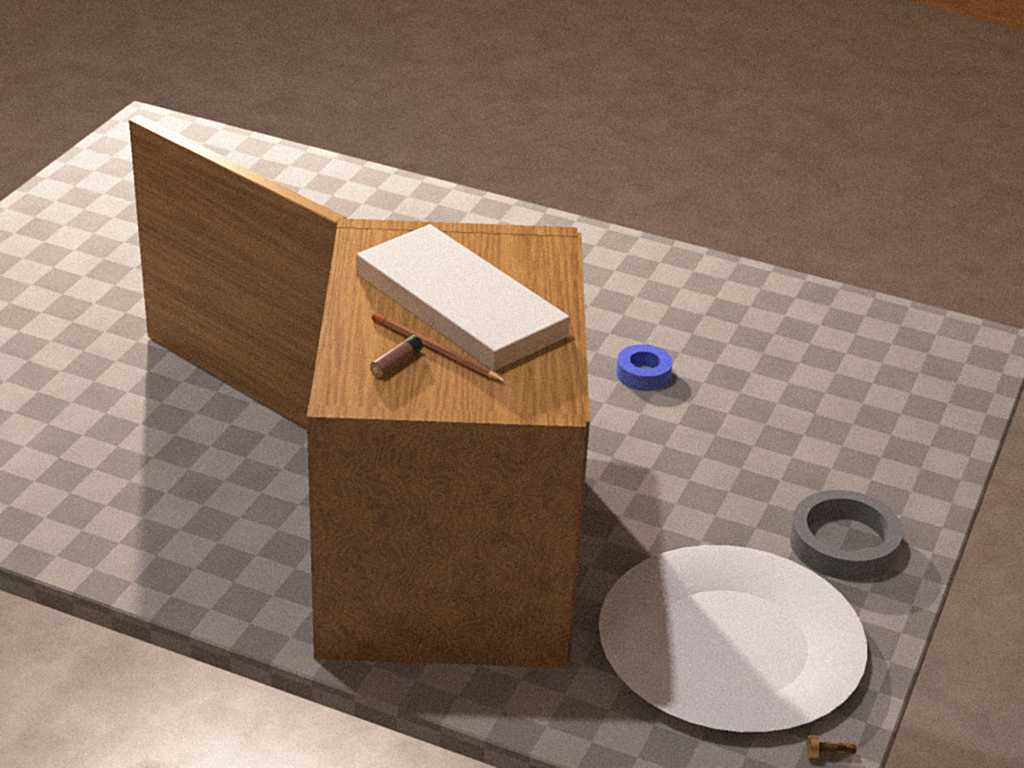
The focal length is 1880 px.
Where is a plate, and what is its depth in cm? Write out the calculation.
Position in the image: (733, 638)
Opposite edges: (603, 605), (863, 670)
Size in the image = √((863 − 603)² + (670 − 605)²) = 268 px
True size ≈ 23.0 cm
Depth = focal length × true size ÷ size in the image = 1880 × 23.0 ÷ 268 = 161.3 cm
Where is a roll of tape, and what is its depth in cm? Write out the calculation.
Position in the image: (646, 359)
Opposite edges: (617, 364), (671, 370)
Size in the image = √((671 − 617)² + (370 − 364)²) = 54 px
True size ≈ 5.7 cm
Depth = focal length × true size ÷ size in the image = 1880 × 5.7 ÷ 54 = 198.4 cm
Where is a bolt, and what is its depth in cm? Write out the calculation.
Position in the image: (827, 747)
Opposite edges: (806, 747), (856, 747)
Size in the image = 856 − 806 = 50 px
True size ≈ 4.2 cm
Depth = focal length × true size ÷ size in the image = 1880 × 4.2 ÷ 50 = 157.9 cm
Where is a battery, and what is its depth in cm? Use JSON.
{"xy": [396, 356], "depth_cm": 149.8}
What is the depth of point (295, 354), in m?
1.813
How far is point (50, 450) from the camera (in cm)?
181.7
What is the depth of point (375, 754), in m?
2.650
